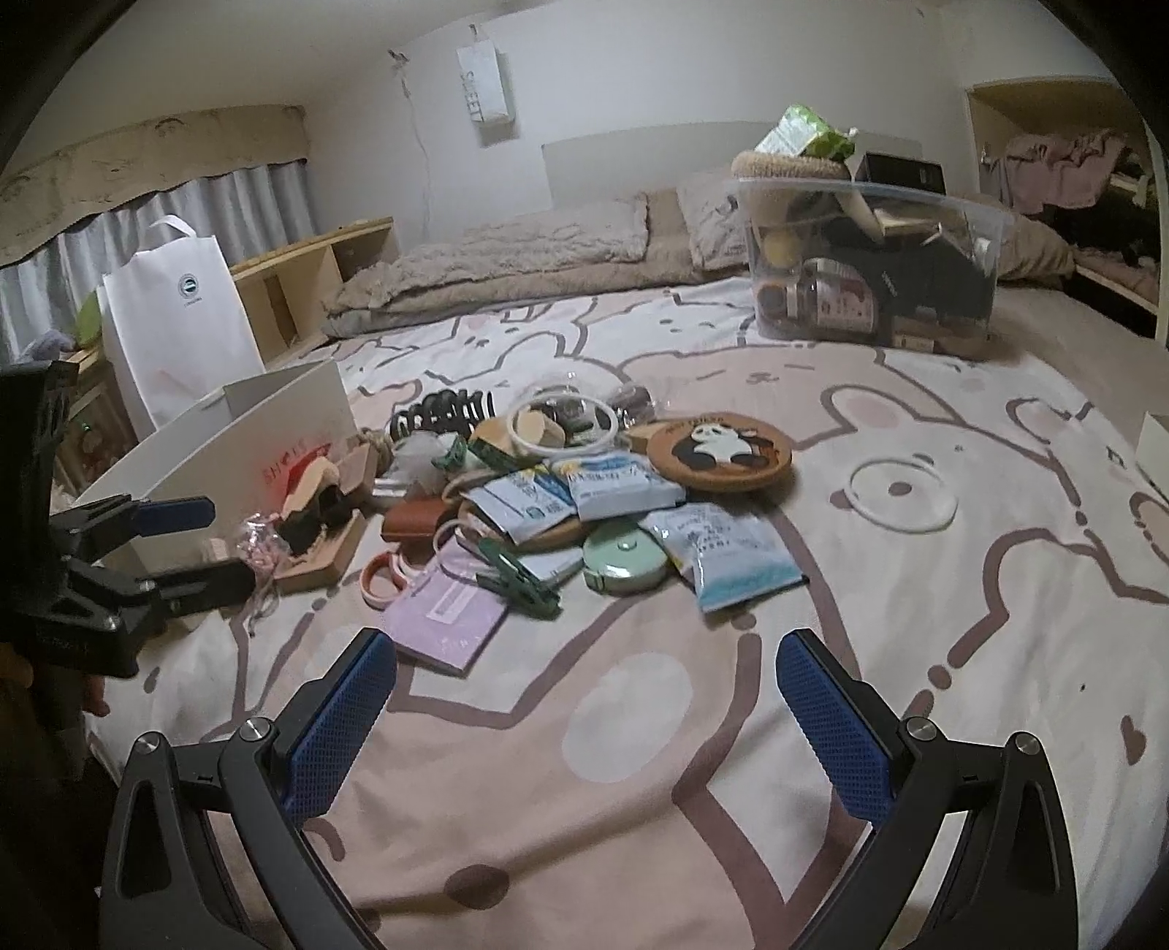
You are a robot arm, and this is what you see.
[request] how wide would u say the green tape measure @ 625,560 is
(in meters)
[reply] roughly 0.043 meters
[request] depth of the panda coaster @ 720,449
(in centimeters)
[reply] roughly 28.0 centimeters
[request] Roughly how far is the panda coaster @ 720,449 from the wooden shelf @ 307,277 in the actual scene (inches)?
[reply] roughly 51.9 inches
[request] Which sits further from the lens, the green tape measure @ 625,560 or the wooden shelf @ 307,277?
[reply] the wooden shelf
